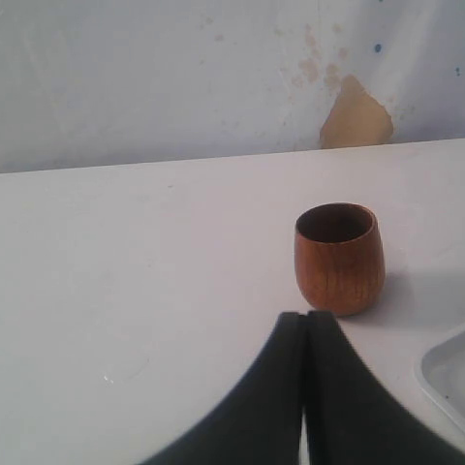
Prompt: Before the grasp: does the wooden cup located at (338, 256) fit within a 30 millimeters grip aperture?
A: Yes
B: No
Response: B

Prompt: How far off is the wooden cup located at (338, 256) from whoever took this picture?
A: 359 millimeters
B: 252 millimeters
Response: A

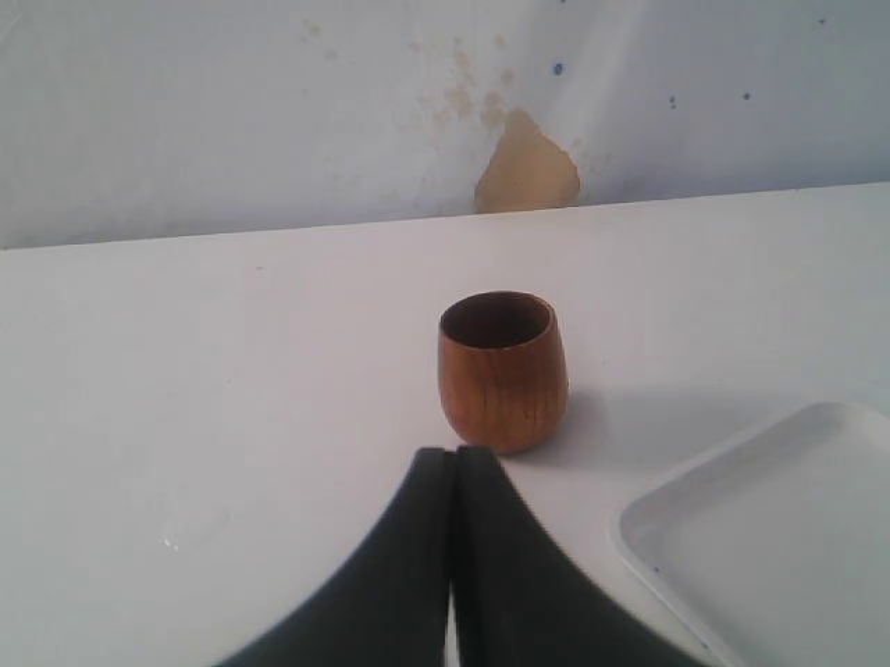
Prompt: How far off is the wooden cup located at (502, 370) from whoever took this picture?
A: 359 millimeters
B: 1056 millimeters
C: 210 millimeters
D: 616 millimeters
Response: A

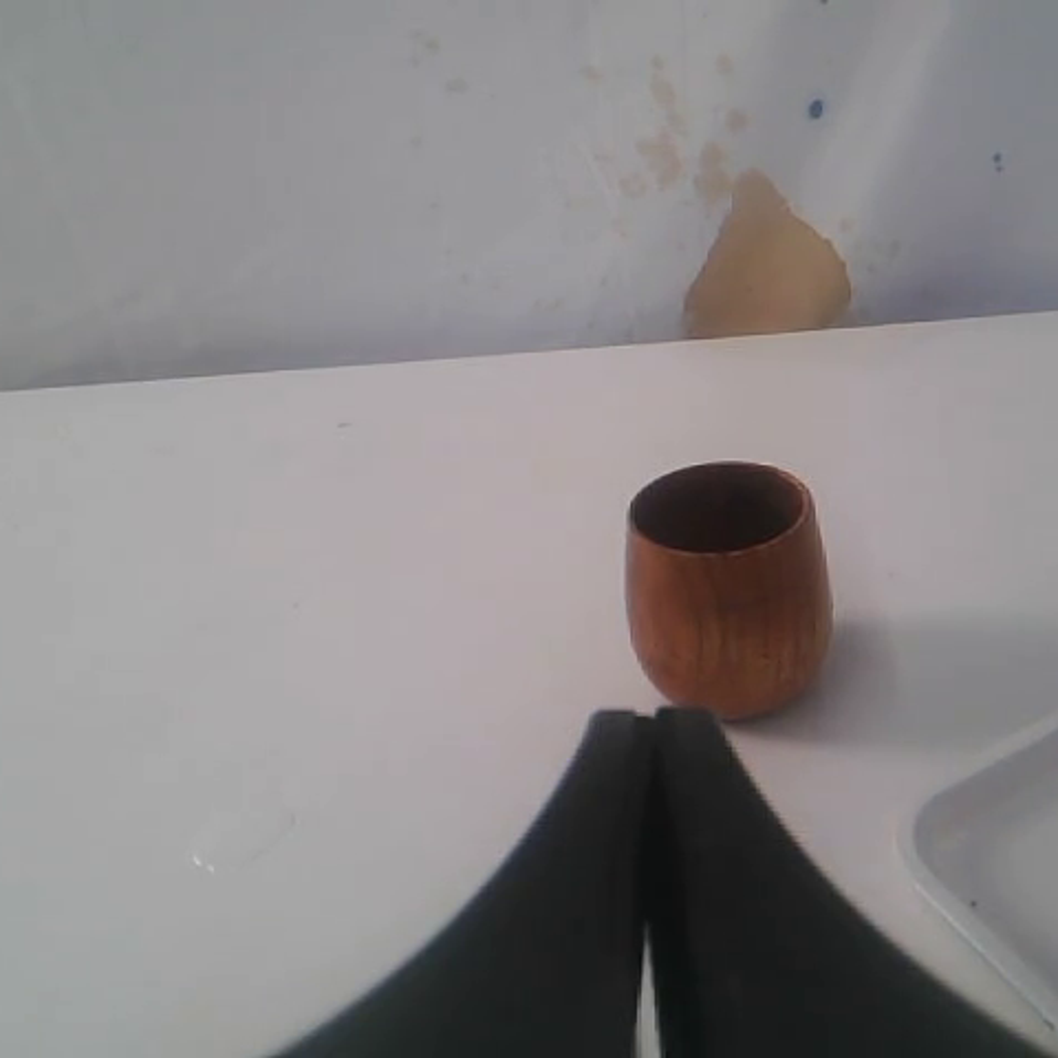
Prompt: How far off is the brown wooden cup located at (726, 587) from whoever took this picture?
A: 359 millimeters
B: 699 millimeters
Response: A

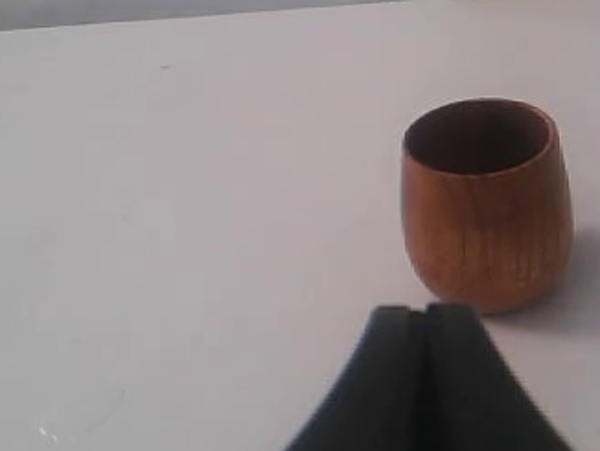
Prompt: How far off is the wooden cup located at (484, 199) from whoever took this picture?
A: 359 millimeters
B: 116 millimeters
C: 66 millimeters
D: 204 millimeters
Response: A

